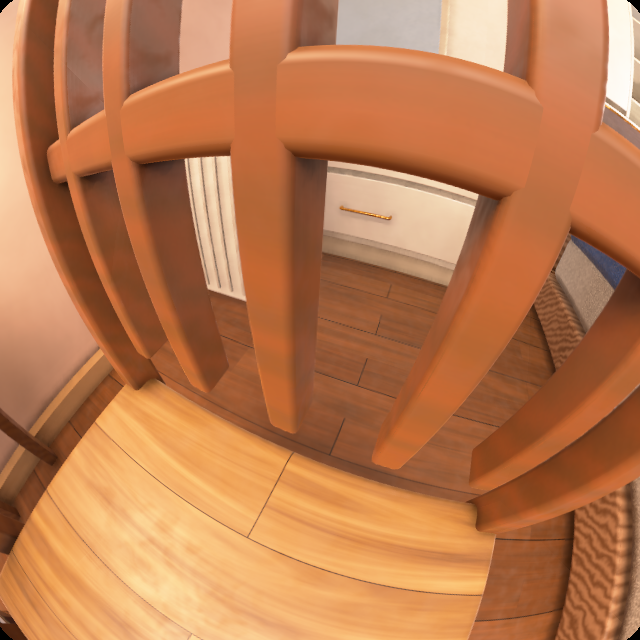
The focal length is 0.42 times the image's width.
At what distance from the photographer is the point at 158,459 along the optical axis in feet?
0.82

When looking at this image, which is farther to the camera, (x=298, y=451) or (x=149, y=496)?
(x=298, y=451)

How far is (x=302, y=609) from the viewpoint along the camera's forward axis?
146 mm

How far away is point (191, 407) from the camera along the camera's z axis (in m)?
0.31

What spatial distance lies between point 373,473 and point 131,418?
664mm

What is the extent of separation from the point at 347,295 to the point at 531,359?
3.341 feet

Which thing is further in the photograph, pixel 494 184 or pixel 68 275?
pixel 68 275

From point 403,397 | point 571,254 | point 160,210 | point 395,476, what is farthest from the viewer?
point 571,254

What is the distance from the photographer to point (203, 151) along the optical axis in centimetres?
8.1

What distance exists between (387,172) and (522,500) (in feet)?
4.32

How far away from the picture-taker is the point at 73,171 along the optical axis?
11.2 cm

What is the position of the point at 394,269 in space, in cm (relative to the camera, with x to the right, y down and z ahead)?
(44.1, -29.9, 152.2)

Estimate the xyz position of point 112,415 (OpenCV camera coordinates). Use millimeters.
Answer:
(-292, 134, 280)

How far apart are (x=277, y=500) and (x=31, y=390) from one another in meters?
1.05

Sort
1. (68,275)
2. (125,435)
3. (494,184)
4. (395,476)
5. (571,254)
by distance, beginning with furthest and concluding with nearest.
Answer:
(571,254) > (395,476) > (125,435) > (68,275) > (494,184)

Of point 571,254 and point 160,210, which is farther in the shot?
point 571,254

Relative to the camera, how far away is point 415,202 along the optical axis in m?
1.17

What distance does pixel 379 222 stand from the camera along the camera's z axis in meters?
1.31

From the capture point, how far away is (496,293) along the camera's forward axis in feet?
0.24

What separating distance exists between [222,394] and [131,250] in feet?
2.51

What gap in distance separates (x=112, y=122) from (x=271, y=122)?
0.325 ft

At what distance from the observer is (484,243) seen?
70 millimetres

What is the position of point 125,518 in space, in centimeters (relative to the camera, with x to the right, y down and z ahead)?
(-22.1, 22.6, 18.6)
